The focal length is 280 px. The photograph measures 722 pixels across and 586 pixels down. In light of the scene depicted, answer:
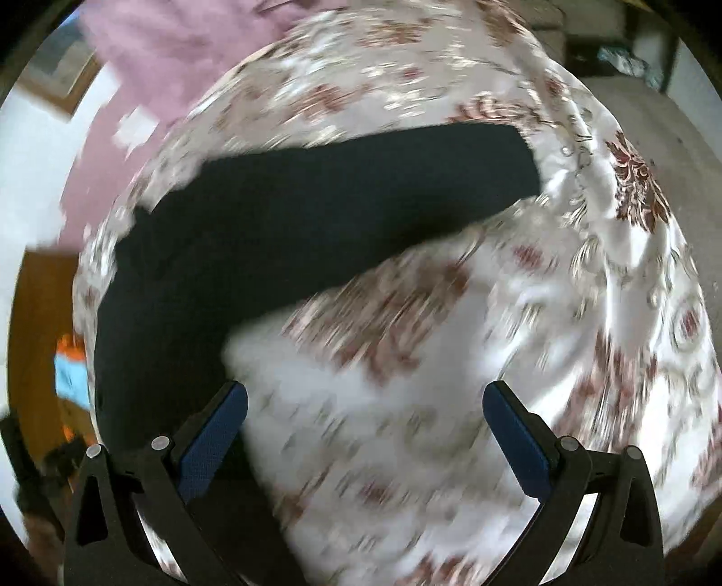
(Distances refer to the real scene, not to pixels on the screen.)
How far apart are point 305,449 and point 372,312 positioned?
13.8 centimetres

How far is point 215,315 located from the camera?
250mm

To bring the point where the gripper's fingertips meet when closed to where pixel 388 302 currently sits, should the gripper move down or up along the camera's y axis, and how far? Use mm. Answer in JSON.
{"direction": "up", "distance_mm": 38}

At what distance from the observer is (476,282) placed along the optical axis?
9.14 inches

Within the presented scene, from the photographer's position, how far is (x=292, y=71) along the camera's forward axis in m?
0.409

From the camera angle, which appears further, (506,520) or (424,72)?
(424,72)

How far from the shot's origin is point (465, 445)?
21.0 cm

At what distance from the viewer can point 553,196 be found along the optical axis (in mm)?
237

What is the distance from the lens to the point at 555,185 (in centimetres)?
23.8

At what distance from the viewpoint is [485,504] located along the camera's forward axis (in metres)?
0.192

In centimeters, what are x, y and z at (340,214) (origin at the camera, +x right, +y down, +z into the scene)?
(-2.1, -7.9, 23.7)

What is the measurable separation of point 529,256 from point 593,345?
100 millimetres

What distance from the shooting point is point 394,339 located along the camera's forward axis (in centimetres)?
24.1

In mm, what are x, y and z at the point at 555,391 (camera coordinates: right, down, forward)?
(158, 72, 180)

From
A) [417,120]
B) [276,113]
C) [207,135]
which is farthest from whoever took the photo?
[207,135]

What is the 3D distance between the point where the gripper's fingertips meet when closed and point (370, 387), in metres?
0.101

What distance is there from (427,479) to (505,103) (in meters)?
0.457

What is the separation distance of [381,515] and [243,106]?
69.2 cm

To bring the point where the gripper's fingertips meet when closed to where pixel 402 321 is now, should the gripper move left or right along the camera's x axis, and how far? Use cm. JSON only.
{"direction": "right", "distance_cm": 3.3}

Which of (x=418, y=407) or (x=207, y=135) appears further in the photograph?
(x=207, y=135)

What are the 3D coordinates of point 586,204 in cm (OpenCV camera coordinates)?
(25.1, -11.2, 22.1)

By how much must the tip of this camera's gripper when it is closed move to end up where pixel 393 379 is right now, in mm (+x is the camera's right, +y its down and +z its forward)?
(24, 28, 99)

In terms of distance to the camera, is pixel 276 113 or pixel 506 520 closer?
pixel 506 520

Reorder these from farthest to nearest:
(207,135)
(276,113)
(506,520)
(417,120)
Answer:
(207,135)
(276,113)
(417,120)
(506,520)

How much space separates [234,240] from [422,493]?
0.984ft

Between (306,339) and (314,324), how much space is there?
16 mm

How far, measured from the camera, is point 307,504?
20.1 centimetres
